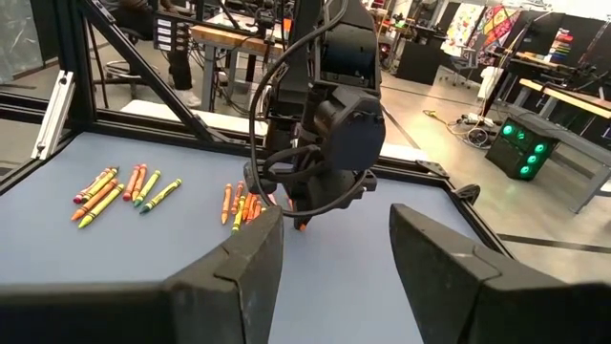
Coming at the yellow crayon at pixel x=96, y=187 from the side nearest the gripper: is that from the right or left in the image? right
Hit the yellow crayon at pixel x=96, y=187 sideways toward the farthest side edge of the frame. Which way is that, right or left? right
